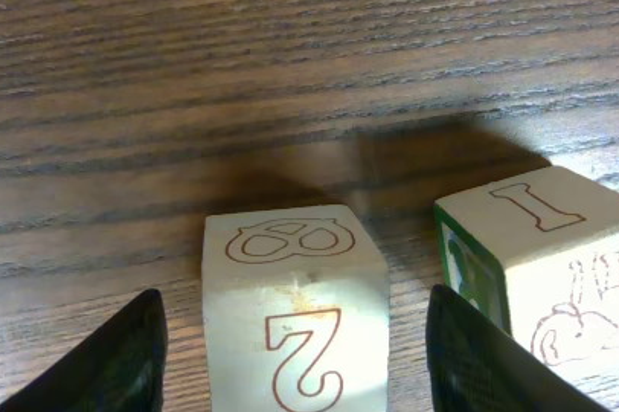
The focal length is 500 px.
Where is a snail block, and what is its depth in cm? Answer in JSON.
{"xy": [554, 246], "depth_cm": 8.6}
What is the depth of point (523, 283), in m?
0.09
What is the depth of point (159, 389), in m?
0.09
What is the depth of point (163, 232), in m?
0.10
